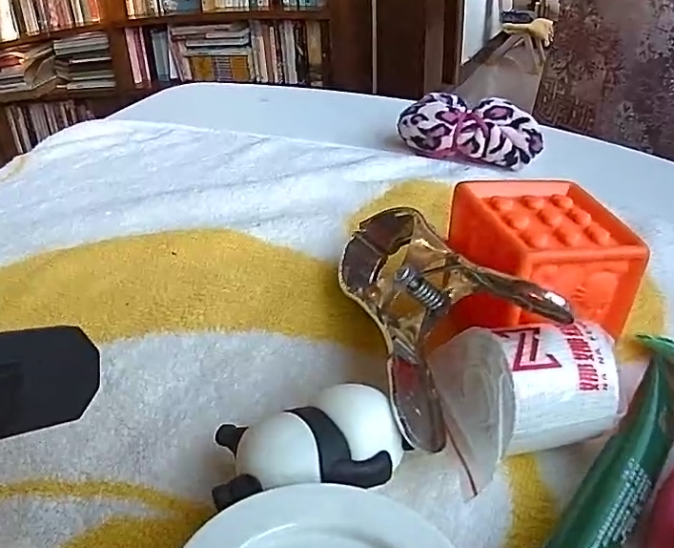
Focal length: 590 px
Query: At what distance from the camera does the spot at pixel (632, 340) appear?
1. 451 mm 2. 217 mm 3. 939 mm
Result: 2
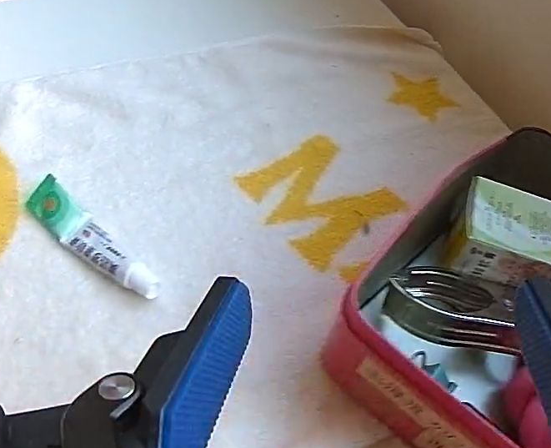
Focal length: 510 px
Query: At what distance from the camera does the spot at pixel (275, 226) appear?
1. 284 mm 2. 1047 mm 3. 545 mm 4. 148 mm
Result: 1
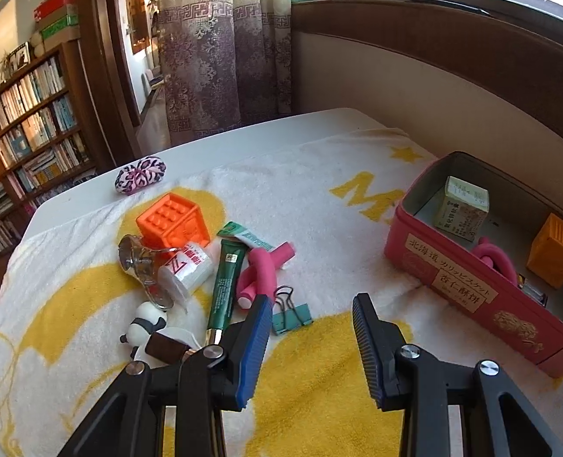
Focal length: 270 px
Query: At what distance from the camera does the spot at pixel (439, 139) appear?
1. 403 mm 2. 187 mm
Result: 1
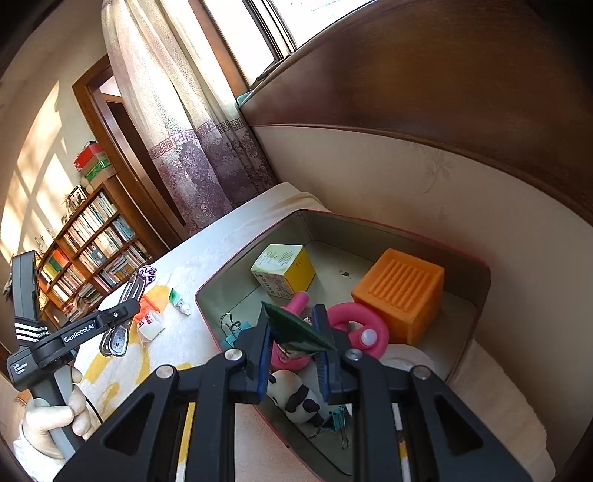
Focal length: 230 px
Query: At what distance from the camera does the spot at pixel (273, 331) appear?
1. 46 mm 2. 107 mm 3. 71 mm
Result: 2
